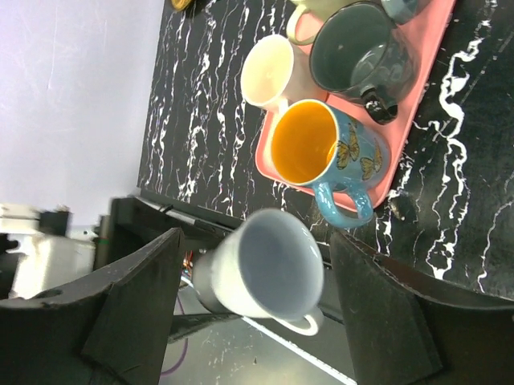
Q1. The tray located at column 423, row 31 never gets reached by a sideways scan starting at the image centre if the scan goes which way, right or left?
A1. Left

Q2. If the camera swivels sideways, in which direction, left or right, is the tray located at column 423, row 31 lost before it is ever centred?
A2. Left

Q3. If a sensor reports each object's distance from the lens in meters, which reading would be higher, the mug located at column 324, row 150 or the white cup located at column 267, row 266?
A3. The mug

